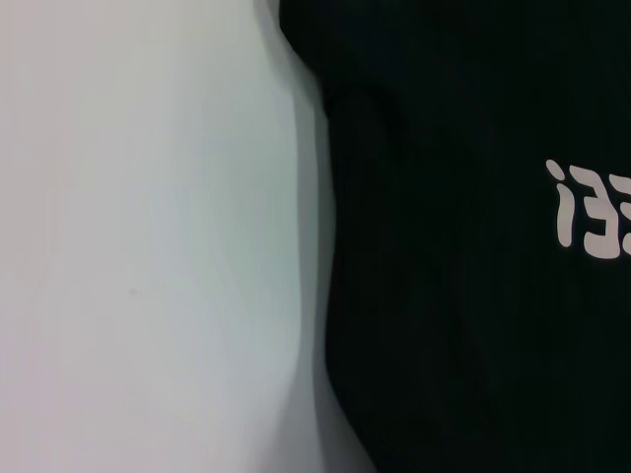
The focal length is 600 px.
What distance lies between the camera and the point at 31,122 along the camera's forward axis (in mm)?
175

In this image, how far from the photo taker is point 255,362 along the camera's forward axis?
0.625ft

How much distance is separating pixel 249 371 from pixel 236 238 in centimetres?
4.4

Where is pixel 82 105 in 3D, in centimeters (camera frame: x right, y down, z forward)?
(-6.9, -4.1, 18.6)

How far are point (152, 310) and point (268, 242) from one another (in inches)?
1.93

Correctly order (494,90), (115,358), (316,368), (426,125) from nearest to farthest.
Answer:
(115,358) < (316,368) < (426,125) < (494,90)

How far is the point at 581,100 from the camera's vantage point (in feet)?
1.213

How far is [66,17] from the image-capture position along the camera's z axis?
0.193 m

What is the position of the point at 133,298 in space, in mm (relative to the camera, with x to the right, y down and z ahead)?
(-51, 17, 175)

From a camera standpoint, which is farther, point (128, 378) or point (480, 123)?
point (480, 123)

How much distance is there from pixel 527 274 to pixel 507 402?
66mm

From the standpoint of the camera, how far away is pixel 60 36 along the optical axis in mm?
189

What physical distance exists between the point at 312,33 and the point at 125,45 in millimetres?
75

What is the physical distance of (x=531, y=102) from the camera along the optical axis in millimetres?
336

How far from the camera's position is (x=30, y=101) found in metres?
0.177

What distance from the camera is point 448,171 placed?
10.31 inches

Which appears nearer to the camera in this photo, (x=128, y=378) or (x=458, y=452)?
(x=128, y=378)

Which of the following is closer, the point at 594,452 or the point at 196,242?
the point at 196,242

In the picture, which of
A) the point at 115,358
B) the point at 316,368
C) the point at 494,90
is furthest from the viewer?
the point at 494,90

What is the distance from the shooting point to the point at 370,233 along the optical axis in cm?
22.4

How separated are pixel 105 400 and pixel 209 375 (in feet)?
0.101

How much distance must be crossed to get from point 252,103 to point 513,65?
0.182m

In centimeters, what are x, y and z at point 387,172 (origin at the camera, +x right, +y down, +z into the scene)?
(3.1, -2.7, 23.6)
